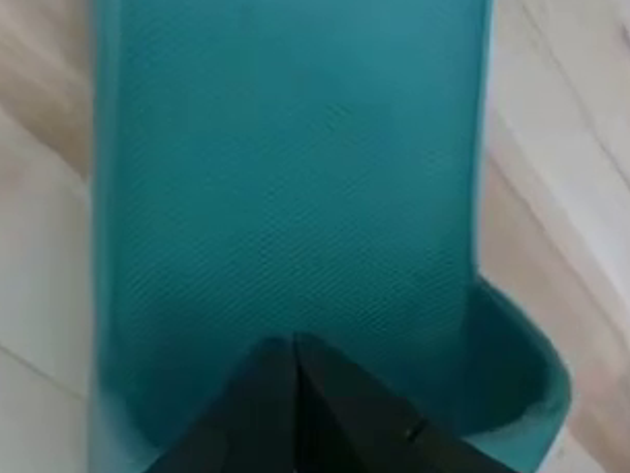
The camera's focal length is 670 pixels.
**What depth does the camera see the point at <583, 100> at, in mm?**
It's 206 millimeters away.

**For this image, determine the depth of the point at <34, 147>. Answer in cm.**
About 14.1 centimeters from the camera.

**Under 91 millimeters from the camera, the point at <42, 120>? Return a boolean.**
False

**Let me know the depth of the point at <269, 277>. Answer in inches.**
That's 6.2 inches.

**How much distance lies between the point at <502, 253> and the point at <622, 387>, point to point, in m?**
Looks like 0.092 meters.

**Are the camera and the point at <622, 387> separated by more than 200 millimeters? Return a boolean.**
True

